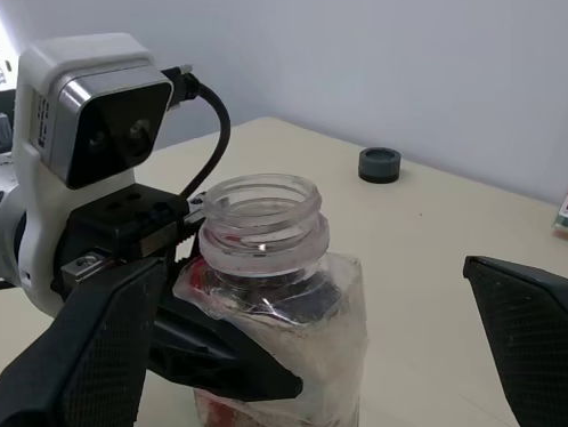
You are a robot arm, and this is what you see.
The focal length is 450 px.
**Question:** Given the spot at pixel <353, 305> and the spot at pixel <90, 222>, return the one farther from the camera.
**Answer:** spot at pixel <90, 222>

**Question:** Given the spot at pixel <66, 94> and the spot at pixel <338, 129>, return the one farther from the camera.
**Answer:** spot at pixel <338, 129>

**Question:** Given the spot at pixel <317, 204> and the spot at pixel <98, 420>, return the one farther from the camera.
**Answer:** spot at pixel <317, 204>

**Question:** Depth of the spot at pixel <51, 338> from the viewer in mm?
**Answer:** 65

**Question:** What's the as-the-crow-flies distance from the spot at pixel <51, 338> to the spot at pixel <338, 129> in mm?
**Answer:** 787

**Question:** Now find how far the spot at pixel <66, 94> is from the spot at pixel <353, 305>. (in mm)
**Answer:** 104

